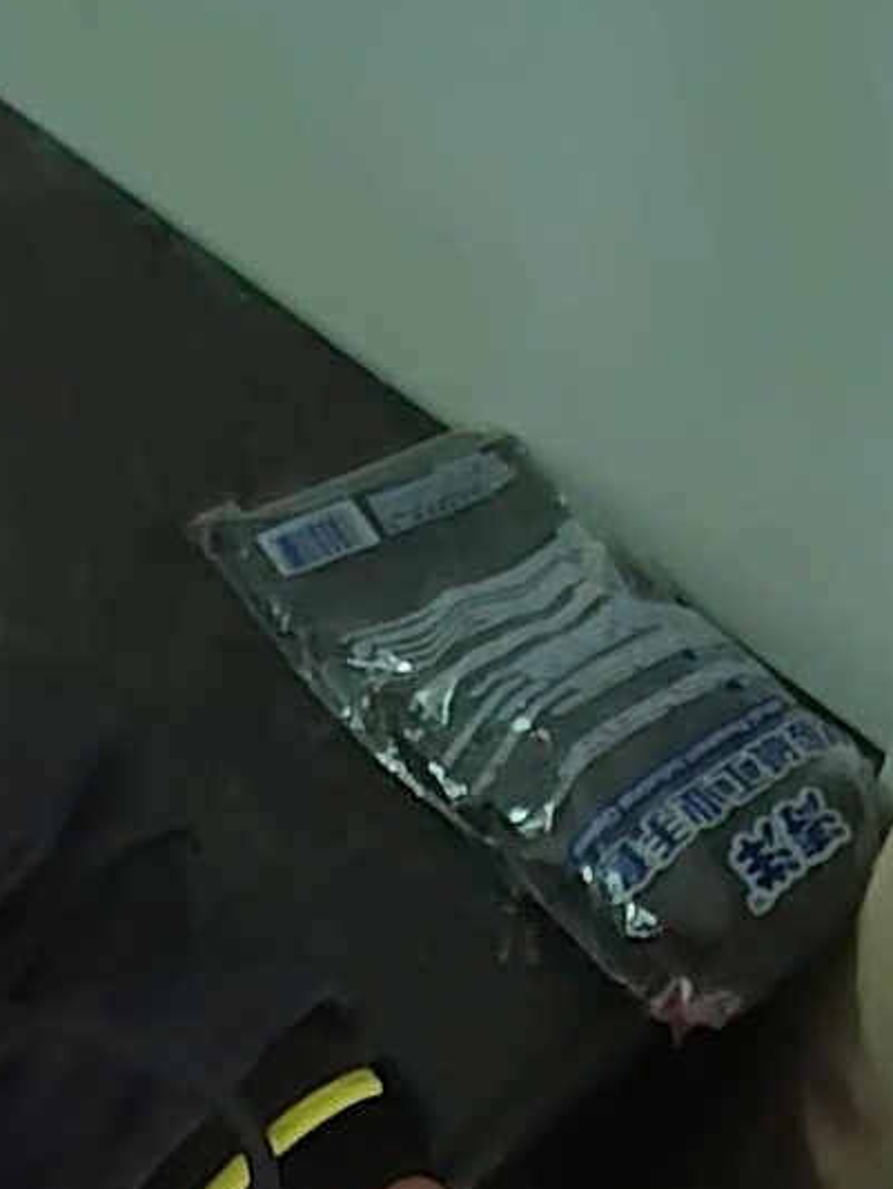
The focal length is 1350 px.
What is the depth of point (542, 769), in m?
0.579
